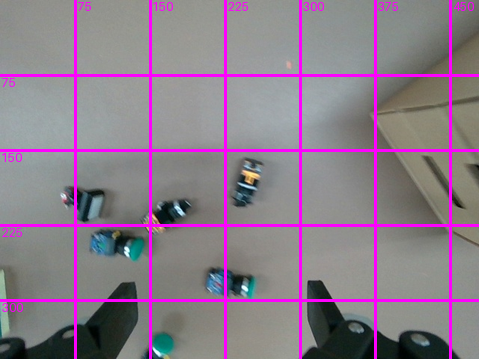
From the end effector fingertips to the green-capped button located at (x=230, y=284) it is 324 millimeters.
